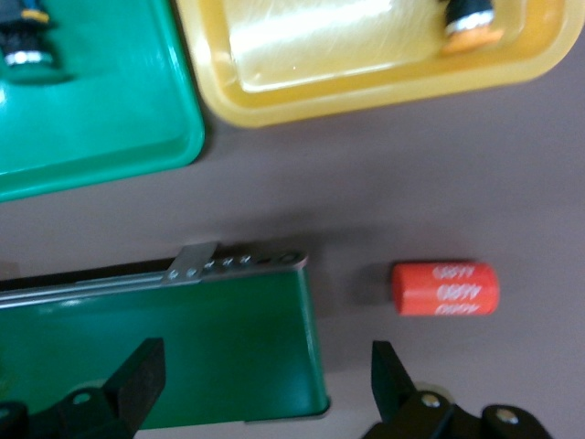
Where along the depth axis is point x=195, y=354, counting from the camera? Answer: Depth: 29.6cm.
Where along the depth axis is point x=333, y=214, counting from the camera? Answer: Depth: 32.0cm.
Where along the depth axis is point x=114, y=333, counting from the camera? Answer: Depth: 28.9cm.
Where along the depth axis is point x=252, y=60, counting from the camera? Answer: Depth: 27.5cm.
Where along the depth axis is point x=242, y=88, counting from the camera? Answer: Depth: 27.9cm.
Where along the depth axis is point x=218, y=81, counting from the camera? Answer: Depth: 25.8cm.
